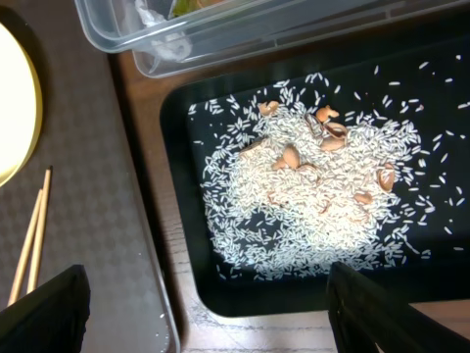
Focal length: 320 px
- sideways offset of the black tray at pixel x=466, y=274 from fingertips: 19.8 cm to the right.
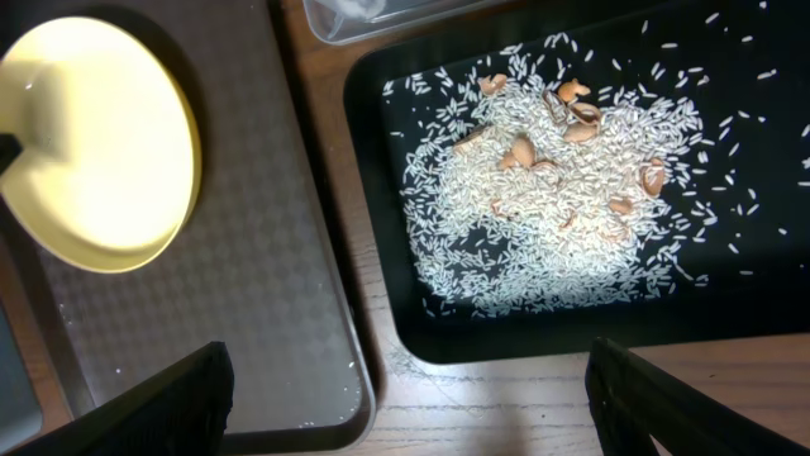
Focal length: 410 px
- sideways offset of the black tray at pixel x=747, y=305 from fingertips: 19.5 cm to the right.
